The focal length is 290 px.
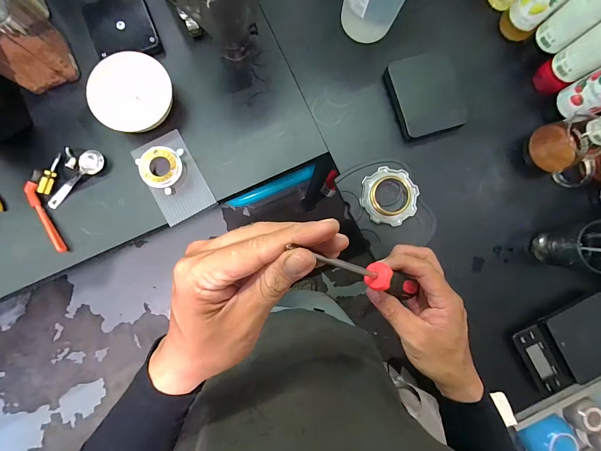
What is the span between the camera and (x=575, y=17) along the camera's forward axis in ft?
1.559

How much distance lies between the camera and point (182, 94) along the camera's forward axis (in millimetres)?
569

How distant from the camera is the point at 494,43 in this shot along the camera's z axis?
59.6cm

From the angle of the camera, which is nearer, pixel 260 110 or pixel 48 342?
pixel 260 110

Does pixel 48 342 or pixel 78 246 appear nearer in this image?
pixel 78 246

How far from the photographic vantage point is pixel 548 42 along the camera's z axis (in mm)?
528

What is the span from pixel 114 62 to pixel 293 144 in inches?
13.69

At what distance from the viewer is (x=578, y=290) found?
51.6cm

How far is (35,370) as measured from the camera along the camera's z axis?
138.5 centimetres

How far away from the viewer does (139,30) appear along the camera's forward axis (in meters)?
0.555

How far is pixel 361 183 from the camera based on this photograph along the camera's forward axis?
0.556m

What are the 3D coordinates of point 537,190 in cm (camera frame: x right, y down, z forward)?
(47.6, -7.0, 57.3)

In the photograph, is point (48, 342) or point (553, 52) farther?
point (48, 342)

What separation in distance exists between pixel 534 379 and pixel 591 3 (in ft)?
2.133

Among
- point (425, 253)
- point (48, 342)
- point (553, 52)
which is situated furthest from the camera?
point (48, 342)

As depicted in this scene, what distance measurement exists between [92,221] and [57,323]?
1.254 metres

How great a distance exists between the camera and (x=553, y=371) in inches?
21.47

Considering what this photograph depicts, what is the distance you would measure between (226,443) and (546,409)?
665 mm

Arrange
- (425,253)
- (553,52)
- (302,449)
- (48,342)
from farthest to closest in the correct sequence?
(48,342) > (553,52) > (425,253) > (302,449)

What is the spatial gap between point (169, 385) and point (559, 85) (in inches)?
30.50

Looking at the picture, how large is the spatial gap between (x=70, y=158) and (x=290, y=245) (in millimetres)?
589

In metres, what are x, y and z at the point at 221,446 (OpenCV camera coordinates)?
(-0.063, 0.176, 0.227)

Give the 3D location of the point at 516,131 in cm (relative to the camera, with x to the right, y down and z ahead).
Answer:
(43.5, -18.9, 57.5)
